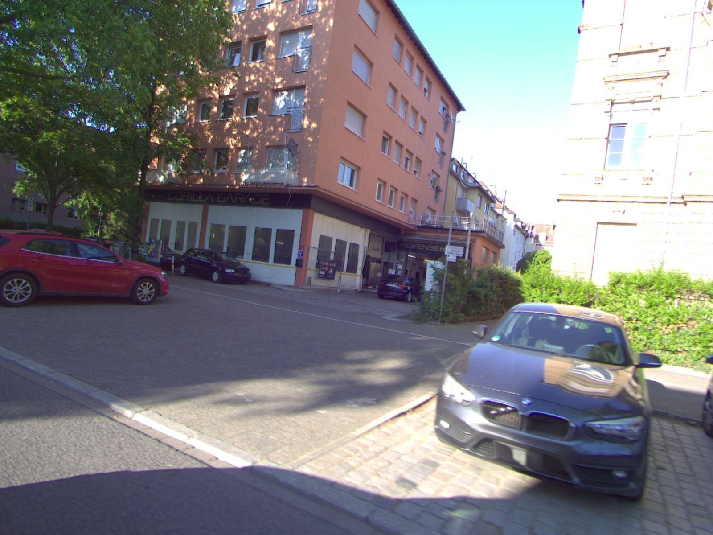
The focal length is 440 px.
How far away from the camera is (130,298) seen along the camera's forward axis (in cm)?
1114

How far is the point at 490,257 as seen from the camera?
3174cm

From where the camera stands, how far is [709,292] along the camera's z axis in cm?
1028

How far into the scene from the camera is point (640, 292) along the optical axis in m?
10.9

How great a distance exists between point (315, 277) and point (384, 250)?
34.6 feet

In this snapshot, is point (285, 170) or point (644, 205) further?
point (285, 170)

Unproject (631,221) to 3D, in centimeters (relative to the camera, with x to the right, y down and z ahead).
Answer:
(893, -143, 1406)

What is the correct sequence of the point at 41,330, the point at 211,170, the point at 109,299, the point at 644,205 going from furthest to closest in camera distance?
the point at 211,170 → the point at 644,205 → the point at 109,299 → the point at 41,330

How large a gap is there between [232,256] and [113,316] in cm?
1752

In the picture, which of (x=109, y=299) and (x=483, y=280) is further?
(x=483, y=280)

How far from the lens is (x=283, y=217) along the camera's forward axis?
2205 centimetres

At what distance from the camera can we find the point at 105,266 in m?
10.4

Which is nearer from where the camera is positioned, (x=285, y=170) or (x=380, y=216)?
(x=285, y=170)

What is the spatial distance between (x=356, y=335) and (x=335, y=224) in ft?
45.6

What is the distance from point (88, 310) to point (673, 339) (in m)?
13.6

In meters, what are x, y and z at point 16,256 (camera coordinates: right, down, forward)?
(-6.82, -0.21, 9.03)

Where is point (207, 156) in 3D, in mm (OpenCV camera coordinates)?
(-8329, -5956, 25047)

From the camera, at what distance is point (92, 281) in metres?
10.2

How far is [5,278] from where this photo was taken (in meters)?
8.91

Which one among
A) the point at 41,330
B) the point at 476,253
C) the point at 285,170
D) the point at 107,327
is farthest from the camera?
the point at 476,253

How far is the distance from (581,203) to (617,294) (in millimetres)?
4795

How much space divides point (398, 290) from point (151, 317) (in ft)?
49.9

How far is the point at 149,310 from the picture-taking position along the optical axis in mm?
10786
